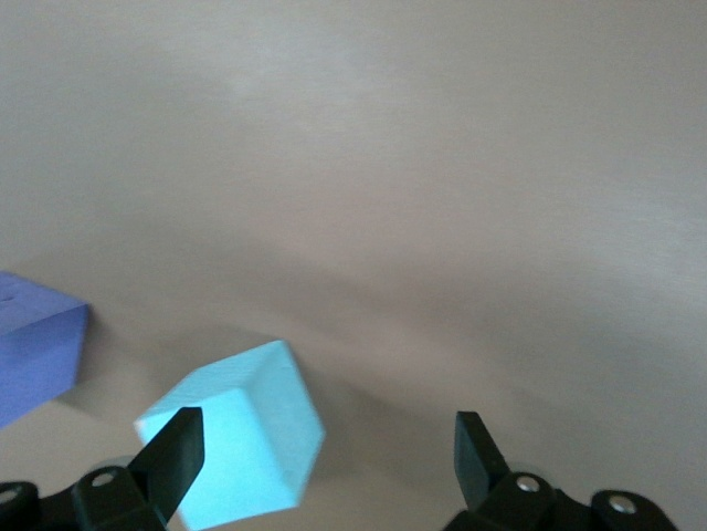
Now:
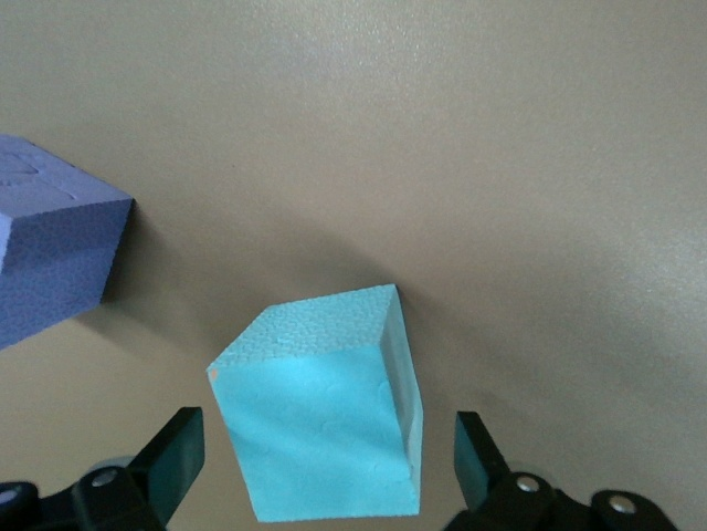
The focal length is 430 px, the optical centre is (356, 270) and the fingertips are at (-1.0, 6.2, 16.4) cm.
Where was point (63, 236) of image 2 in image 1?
[34, 341]
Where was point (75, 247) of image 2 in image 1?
[45, 347]
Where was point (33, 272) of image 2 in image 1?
[15, 371]
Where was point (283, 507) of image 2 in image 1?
[204, 515]
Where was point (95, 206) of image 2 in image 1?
[57, 315]
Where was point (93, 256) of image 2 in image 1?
[60, 351]
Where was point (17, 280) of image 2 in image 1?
[5, 378]
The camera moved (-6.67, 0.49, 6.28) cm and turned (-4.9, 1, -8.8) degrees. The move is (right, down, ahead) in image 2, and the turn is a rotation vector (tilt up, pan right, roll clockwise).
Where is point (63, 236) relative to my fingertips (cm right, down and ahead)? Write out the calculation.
In image 1: (34, 341)
Lens distortion: too large to triangulate
Estimated depth ≈ 16.3 cm
Right of the camera ≈ -11.3 cm
Down from the camera ≈ -1.3 cm
Offset = (right, down, depth) − fingertips = (-11.3, -1.3, 16.3) − (-1.0, 6.2, 16.4) = (-10.3, -7.5, -0.1) cm
Would the fingertips close on that exact spot? no
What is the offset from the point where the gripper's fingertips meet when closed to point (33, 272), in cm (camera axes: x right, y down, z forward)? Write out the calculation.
In image 1: (15, 371)
Lens distortion: small, but there's too little parallax to triangulate reliably
Estimated depth ≈ 15.7 cm
Right of the camera ≈ -12.0 cm
Down from the camera ≈ 0.1 cm
Offset = (right, down, depth) − fingertips = (-12.0, 0.1, 15.7) − (-1.0, 6.2, 16.4) = (-11.0, -6.1, -0.7) cm
Would the fingertips close on that exact spot? no
